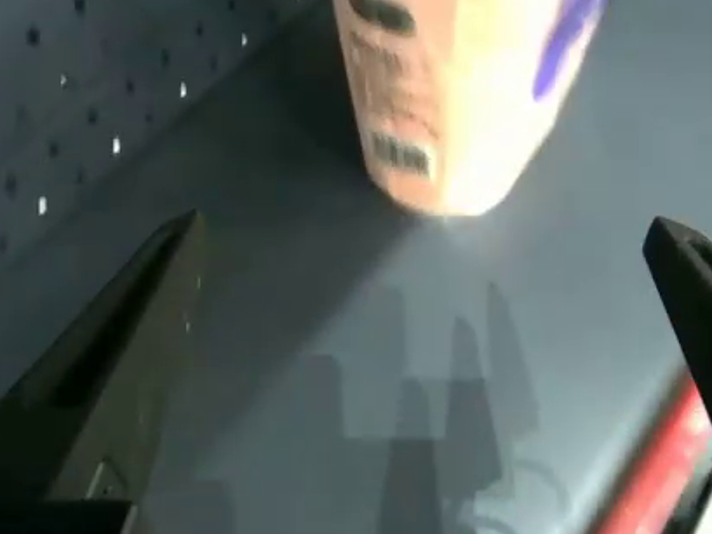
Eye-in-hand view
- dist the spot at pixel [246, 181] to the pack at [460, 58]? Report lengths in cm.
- 15.8 centimetres
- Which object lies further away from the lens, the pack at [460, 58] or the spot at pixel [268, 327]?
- The spot at pixel [268, 327]
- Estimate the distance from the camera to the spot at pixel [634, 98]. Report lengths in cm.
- 29.6 centimetres
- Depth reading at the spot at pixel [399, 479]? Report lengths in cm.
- 23.1 centimetres
